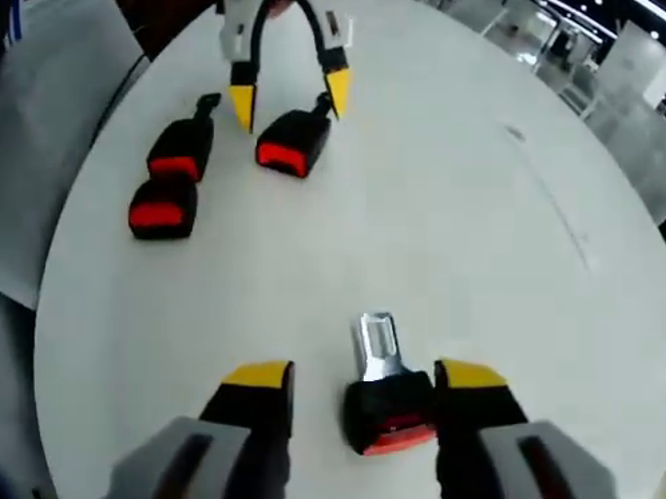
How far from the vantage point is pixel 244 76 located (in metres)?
0.19

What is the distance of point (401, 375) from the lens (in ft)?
0.47

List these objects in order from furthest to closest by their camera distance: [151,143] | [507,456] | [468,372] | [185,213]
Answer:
[151,143], [185,213], [468,372], [507,456]

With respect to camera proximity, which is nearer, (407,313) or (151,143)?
(407,313)

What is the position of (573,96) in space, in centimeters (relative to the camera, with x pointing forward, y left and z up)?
(203.7, -278.8, 177.6)

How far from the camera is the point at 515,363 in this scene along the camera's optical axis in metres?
0.18

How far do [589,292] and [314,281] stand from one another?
315 mm

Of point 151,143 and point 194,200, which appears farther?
point 151,143

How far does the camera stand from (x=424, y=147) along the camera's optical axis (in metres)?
0.29

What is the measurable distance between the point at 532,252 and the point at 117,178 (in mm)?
424

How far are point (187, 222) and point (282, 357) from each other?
0.11m

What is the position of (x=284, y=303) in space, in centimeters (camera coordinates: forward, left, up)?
(18.1, 3.2, -3.5)

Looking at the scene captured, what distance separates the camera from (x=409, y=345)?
17.8cm

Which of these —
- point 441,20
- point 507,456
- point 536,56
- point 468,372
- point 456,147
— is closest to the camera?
point 507,456

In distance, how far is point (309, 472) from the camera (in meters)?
0.13

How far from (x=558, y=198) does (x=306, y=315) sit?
376 mm

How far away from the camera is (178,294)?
0.560 feet

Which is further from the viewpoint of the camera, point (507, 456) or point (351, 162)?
point (351, 162)

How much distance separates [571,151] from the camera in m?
0.41

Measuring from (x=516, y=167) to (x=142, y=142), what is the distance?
0.46 metres

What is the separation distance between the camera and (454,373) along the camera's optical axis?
0.284ft

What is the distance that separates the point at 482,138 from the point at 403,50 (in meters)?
0.31

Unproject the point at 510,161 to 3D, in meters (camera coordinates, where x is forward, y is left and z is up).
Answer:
(0.321, -0.243, 0.120)
